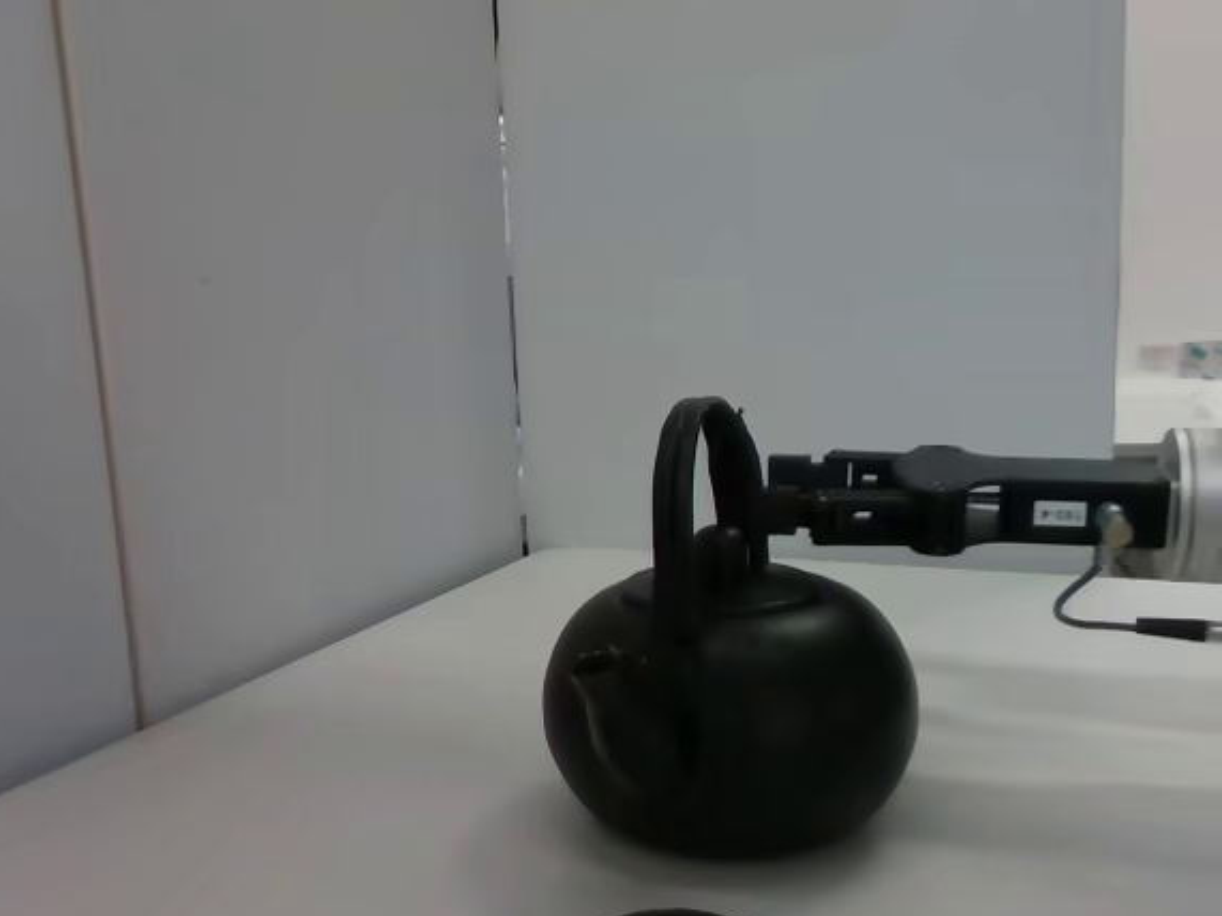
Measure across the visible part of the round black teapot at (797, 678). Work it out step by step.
True size ≈ 11.5 cm
Opposite edges: (613, 587), (915, 736)
Size in pixels = sqrt((915 - 613)^2 + (736 - 587)^2) = 337 px
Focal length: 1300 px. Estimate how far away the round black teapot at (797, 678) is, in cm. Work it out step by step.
Distance from the camera = focal length * true size / size in pixels = 1300 * 11.5 / 337 = 44.4 cm
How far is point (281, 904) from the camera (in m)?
0.441
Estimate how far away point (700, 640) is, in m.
0.427
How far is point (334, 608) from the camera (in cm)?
76.5
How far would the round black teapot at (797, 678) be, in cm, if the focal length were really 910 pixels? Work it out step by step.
Distance from the camera = focal length * true size / size in pixels = 910 * 11.5 / 337 = 31.1 cm
